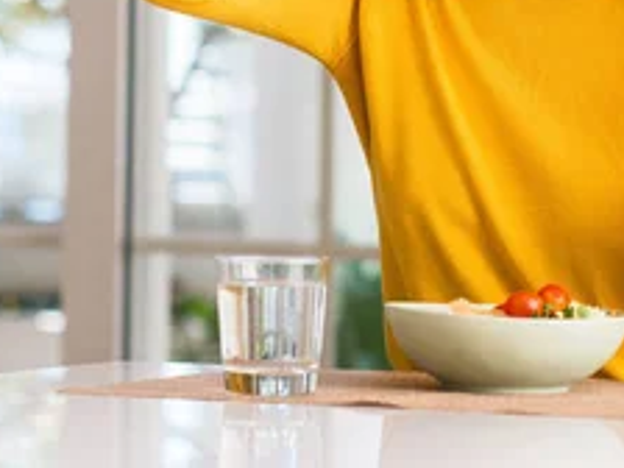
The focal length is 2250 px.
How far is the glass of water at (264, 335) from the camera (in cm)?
165.2
